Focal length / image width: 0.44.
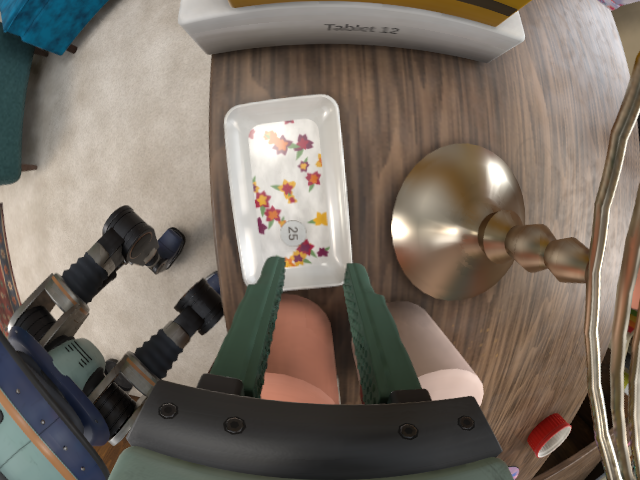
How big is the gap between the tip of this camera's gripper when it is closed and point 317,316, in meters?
0.089

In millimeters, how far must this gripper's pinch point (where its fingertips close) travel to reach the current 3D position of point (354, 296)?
43

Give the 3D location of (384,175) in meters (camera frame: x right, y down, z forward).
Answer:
(0.059, -0.059, 0.246)

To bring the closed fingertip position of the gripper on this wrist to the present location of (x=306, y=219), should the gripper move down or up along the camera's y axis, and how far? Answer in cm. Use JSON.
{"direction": "up", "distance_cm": 3.8}

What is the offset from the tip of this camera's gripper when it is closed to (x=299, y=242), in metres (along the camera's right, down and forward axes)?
(-0.015, -0.017, 0.084)

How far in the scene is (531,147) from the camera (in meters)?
0.240

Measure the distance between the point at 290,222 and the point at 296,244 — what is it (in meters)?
0.021

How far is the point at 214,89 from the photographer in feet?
0.742

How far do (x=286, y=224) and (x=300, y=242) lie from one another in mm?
21

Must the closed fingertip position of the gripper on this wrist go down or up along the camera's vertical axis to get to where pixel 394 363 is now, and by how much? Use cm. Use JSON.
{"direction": "down", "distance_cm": 2.1}

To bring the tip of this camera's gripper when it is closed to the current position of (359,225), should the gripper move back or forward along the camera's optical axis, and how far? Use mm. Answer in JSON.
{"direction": "forward", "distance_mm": 88}

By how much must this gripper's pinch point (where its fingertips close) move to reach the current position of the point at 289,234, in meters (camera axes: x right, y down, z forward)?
(-0.024, -0.024, 0.082)

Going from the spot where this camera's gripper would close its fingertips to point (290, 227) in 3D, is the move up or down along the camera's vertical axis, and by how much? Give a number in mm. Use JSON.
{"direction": "up", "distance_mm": 31}

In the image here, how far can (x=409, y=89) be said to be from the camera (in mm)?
229

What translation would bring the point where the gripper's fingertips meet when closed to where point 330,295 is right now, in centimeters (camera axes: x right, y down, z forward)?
(1.3, 3.5, 10.2)

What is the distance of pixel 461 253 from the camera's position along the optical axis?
0.226 meters

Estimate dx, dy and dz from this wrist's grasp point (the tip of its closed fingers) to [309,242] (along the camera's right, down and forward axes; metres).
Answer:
(-0.006, -0.017, 0.087)

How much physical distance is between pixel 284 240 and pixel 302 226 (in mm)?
21

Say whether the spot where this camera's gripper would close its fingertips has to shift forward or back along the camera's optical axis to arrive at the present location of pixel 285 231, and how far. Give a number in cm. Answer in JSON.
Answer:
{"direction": "forward", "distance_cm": 8.2}

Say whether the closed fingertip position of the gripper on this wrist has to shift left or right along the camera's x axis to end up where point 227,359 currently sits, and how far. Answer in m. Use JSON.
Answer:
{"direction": "left", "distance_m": 0.026}
